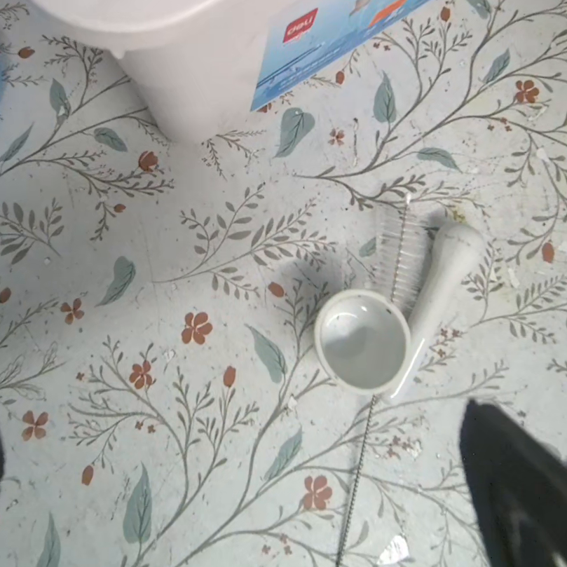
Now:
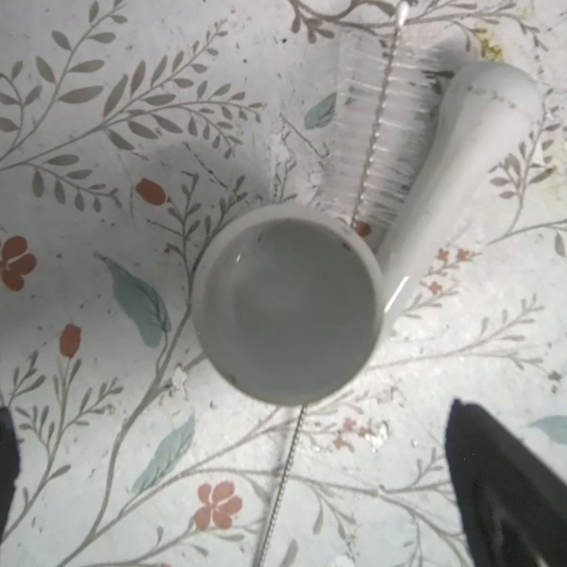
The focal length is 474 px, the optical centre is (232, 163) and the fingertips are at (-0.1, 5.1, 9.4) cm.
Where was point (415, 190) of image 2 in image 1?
[424, 291]
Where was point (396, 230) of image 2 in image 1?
[415, 315]
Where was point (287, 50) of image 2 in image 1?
[348, 214]
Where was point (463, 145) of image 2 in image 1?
[446, 266]
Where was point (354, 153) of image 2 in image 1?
[389, 269]
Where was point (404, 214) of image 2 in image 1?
[418, 306]
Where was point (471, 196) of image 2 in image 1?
[455, 297]
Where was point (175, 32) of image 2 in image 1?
[289, 204]
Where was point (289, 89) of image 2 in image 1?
[350, 235]
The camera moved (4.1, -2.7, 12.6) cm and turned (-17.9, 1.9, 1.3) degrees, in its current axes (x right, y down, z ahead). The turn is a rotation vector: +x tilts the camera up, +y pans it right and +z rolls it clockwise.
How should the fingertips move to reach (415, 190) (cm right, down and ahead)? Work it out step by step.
In image 1: (424, 291)
Lens distortion: small, but non-square pixels can throw off triangulation
Depth ≈ 14.0 cm
Right of the camera = (x - centre x) · depth / focal length = (415 - 232) · 14.0 / 474 = 5.4 cm
Down from the camera = (y - centre y) · depth / focal length = (190 - 163) · 14.0 / 474 = 0.8 cm
From the fingertips = (right, down, depth) - fingertips = (5.4, 0.8, 14.0) - (-0.1, 5.1, 9.4) = (5.5, -4.3, 4.6) cm
Between the fingers? no
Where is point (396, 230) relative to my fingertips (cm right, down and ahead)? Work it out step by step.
In image 1: (415, 315)
Lens distortion: small, but non-square pixels can throw off triangulation
Depth ≈ 13.9 cm
Right of the camera = (x - centre x) · depth / focal length = (396 - 232) · 13.9 / 474 = 4.8 cm
Down from the camera = (y - centre y) · depth / focal length = (230 - 163) · 13.9 / 474 = 2.0 cm
From the fingertips = (right, down, depth) - fingertips = (4.8, 2.0, 13.9) - (-0.1, 5.1, 9.4) = (4.9, -3.1, 4.5) cm
Between the fingers? no
